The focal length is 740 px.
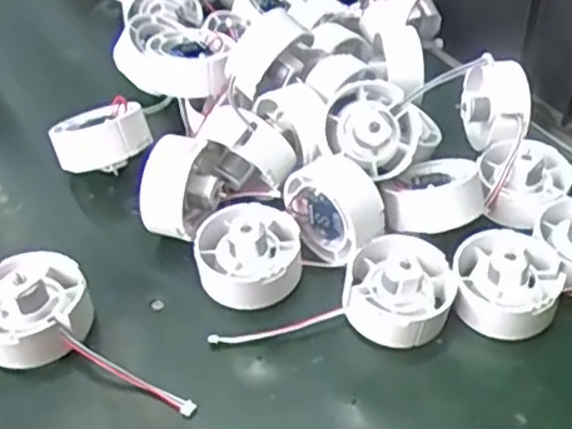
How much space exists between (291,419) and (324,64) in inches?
8.67

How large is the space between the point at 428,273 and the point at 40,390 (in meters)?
0.20

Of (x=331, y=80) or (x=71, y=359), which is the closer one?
(x=71, y=359)

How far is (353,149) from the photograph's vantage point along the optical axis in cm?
40.4

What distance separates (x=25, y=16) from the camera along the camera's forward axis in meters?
0.62

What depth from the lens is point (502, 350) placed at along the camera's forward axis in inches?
14.28

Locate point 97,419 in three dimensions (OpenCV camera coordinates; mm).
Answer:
(-87, 94, 348)

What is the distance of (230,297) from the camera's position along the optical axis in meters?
0.38

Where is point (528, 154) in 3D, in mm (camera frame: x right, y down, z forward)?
(139, -34, 415)

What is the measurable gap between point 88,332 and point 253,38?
187 mm

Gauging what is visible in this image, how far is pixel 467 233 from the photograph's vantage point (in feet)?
1.29

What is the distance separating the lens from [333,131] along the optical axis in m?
0.40

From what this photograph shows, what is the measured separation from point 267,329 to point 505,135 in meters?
0.19

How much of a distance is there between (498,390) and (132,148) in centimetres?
24.2

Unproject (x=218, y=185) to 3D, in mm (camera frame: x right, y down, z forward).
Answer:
(-36, -16, 405)

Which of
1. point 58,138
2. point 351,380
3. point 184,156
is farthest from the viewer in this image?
point 58,138

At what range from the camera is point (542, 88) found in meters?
0.48

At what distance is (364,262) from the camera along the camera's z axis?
0.38m

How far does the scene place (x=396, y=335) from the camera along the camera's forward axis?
1.158ft

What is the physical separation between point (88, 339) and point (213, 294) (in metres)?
0.07

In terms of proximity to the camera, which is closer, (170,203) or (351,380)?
(351,380)

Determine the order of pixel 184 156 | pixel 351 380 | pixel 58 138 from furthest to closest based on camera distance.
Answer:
1. pixel 58 138
2. pixel 184 156
3. pixel 351 380

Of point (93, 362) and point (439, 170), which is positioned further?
point (439, 170)
